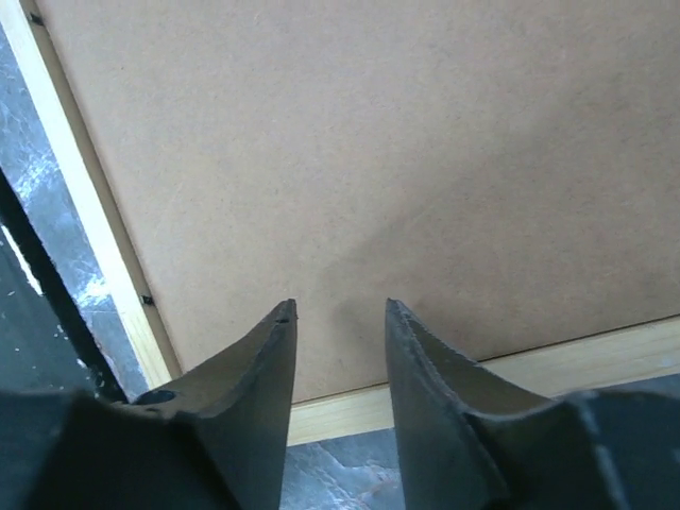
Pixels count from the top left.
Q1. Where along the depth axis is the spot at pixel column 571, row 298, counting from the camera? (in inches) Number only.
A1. 5.9

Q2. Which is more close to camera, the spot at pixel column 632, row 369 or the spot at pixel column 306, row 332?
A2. spot at pixel column 632, row 369

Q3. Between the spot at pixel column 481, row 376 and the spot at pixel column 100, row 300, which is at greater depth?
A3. spot at pixel column 100, row 300

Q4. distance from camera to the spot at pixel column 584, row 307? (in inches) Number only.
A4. 5.9

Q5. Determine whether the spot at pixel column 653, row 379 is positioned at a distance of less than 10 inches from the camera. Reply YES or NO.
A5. YES

